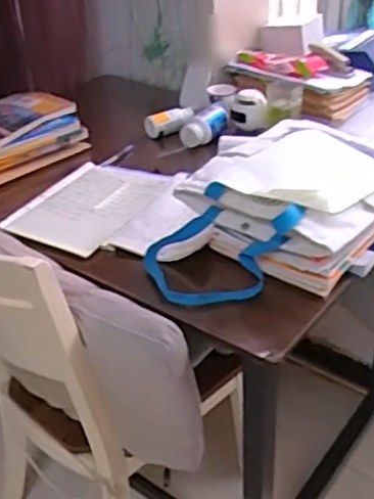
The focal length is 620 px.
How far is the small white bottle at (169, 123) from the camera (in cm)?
132.2
